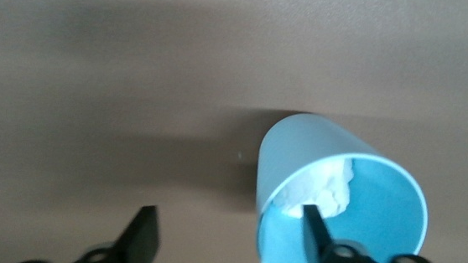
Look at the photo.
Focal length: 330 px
**Question:** Which way should the end effector shift to line up with the blue cup at column 382, row 218, left or right?
**Answer:** right

